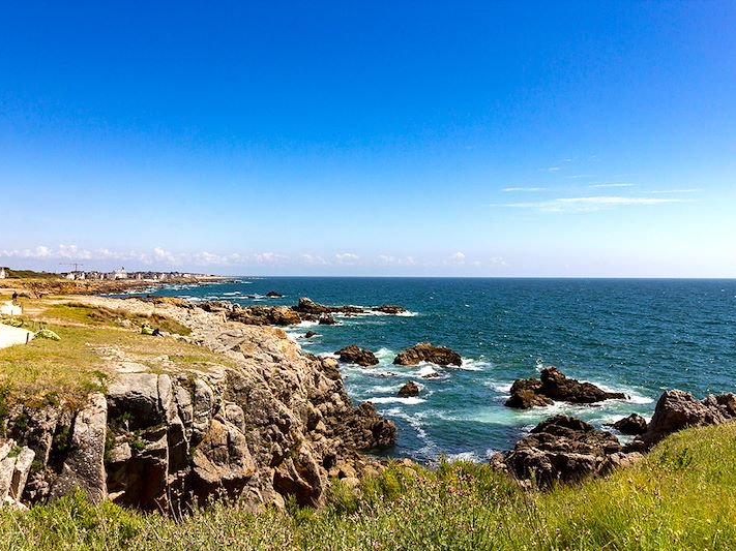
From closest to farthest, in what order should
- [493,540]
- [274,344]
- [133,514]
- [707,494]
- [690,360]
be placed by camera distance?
[493,540]
[707,494]
[133,514]
[274,344]
[690,360]

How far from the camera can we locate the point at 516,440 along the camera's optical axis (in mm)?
34267

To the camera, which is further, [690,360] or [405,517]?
[690,360]

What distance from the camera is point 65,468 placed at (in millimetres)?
13659

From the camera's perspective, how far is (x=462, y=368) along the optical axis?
189 feet

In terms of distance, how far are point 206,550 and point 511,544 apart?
4.08 metres

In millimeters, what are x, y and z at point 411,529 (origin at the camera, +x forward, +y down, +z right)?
(6227, 3510, 595)

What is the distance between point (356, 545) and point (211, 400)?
1374 cm

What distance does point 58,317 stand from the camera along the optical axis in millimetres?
36752

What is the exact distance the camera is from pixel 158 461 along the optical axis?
51.5 ft

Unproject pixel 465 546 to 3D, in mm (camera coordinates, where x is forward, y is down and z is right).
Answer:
(5899, 3531, 1261)

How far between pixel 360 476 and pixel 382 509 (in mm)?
20204

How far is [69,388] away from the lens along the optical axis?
15.2 meters

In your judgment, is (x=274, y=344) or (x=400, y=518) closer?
(x=400, y=518)

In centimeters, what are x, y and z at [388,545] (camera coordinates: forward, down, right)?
(602, 361, 27)

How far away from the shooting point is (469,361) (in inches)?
2422

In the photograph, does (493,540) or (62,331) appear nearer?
(493,540)

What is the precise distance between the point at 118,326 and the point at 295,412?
20841mm

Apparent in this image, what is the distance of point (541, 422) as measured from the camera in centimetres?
3684

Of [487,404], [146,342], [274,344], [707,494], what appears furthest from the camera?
[487,404]

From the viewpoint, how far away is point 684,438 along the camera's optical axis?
638 inches

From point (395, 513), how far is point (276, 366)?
22.6 meters

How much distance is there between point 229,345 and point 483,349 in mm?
47609
